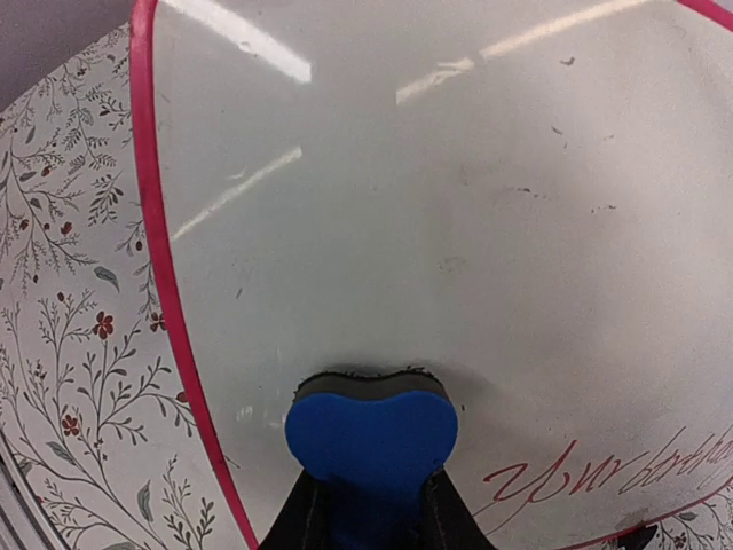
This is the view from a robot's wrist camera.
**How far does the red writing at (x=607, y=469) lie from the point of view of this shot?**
0.142 m

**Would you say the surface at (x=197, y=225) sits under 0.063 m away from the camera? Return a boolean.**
false

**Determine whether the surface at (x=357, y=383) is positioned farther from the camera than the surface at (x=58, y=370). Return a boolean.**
false

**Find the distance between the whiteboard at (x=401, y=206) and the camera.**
0.086 m

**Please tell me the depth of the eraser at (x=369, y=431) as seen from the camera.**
0.078 m

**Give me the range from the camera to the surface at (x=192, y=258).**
0.086 m

